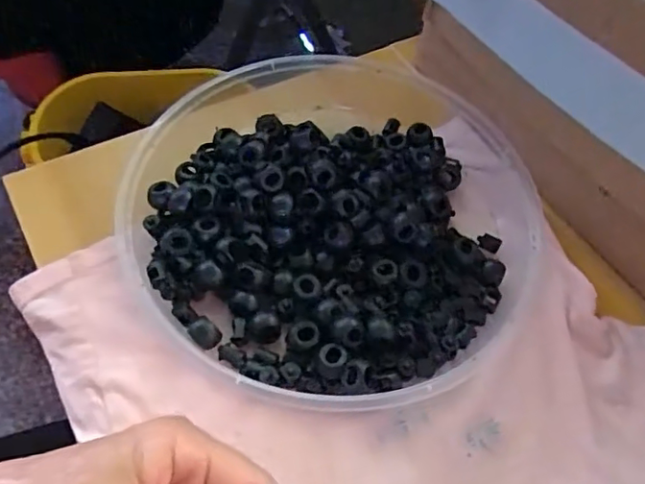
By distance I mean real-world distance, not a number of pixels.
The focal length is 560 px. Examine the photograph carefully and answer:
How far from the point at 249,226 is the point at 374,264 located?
0.075 meters

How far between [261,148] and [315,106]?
0.246 feet

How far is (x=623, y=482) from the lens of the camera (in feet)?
0.897

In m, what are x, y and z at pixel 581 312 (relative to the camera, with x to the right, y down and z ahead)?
(0.150, 0.041, 0.317)

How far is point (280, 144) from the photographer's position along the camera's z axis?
344 mm

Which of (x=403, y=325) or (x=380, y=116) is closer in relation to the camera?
(x=403, y=325)

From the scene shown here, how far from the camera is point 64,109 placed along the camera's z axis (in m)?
0.599

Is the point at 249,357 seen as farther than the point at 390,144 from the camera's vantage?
No

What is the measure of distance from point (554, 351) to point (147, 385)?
223mm

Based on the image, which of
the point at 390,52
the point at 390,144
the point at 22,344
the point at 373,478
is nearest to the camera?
the point at 373,478

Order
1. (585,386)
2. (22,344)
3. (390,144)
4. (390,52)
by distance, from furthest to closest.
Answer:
(22,344) → (390,52) → (390,144) → (585,386)

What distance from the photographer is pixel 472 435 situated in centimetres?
28.1

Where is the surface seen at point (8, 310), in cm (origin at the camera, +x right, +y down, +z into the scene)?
(-46.8, 10.3, 84.8)

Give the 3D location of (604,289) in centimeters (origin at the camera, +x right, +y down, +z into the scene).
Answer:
(18.2, 3.1, 35.2)

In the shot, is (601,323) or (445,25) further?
(445,25)

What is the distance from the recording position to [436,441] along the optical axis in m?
0.279

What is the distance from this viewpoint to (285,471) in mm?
271

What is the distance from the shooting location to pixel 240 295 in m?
0.302

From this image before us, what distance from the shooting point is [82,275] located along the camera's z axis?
1.048 feet

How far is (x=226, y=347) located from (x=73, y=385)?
0.079m

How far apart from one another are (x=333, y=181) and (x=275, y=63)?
4.00 inches

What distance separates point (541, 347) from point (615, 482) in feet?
0.247

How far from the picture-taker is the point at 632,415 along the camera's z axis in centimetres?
29.2
